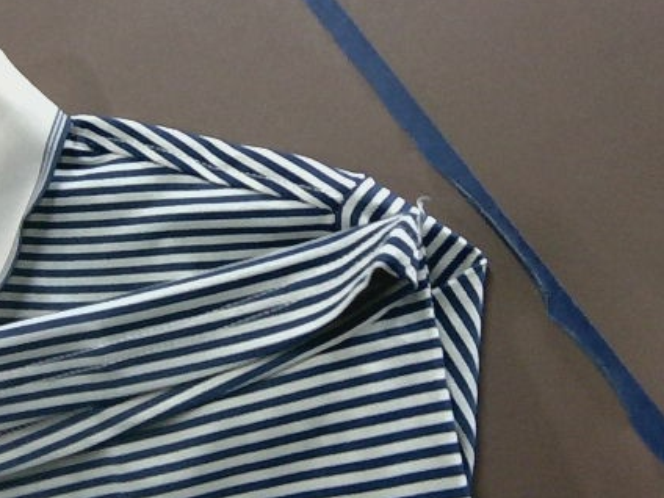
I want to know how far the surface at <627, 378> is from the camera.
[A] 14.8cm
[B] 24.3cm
B

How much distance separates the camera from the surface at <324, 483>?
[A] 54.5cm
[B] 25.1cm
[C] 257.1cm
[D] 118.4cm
B

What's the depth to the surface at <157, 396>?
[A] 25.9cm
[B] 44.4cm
A

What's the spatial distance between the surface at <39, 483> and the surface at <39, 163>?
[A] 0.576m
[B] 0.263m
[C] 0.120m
C

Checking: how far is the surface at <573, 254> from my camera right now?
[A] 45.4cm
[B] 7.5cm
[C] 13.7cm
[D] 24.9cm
D

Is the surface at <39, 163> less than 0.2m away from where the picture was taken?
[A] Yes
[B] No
B

